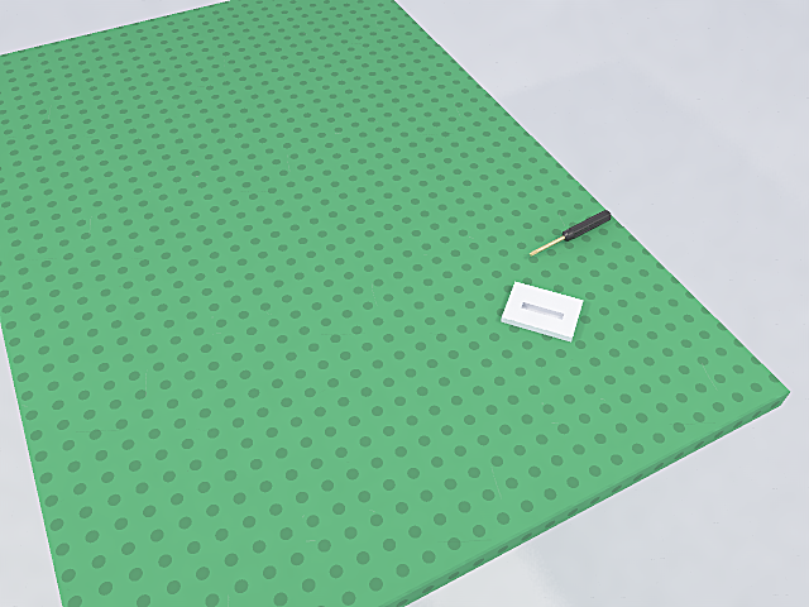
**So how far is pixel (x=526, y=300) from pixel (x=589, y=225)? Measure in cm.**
14.1

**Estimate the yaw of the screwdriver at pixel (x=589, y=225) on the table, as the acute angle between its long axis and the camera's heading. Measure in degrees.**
56

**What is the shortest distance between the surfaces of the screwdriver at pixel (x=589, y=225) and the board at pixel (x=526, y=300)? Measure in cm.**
4.5

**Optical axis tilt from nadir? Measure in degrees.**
40

